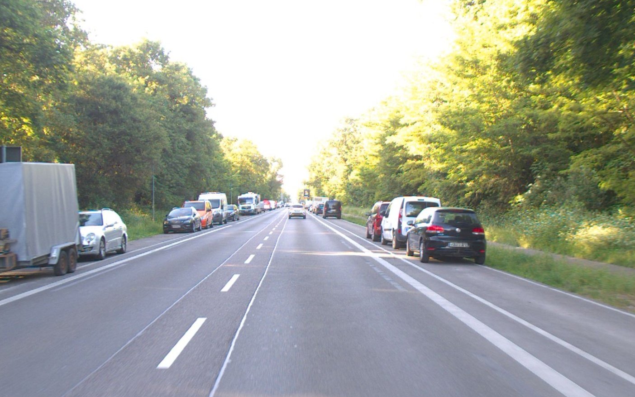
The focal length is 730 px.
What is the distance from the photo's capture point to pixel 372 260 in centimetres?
1910

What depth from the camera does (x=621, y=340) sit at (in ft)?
28.0

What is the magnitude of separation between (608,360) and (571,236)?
59.8ft

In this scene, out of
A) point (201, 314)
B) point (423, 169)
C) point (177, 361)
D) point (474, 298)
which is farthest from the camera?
point (423, 169)

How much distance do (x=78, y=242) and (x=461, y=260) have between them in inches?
397

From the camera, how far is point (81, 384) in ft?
20.3

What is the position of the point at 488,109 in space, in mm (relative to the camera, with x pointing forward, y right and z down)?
(38093, 8897, -4417)

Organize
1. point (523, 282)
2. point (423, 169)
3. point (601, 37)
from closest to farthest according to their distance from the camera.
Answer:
point (523, 282), point (601, 37), point (423, 169)

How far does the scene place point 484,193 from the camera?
156ft

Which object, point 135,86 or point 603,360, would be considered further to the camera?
point 135,86

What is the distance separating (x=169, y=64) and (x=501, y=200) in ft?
146

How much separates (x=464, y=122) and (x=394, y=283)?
83.2 ft

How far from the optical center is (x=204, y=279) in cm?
1449

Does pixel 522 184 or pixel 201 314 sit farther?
pixel 522 184

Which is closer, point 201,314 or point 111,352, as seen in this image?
point 111,352

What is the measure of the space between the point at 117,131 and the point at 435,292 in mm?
40690

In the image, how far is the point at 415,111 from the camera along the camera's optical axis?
60.2 meters

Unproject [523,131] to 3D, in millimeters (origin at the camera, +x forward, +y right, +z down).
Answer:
(36407, 10233, -3171)

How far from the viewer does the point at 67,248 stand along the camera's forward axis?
17.6m

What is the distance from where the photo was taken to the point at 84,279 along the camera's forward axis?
1501 cm

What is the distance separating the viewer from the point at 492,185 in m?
46.6

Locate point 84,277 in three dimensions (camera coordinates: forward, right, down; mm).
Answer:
(15662, -5010, 1620)

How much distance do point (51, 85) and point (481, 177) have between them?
25.3 m
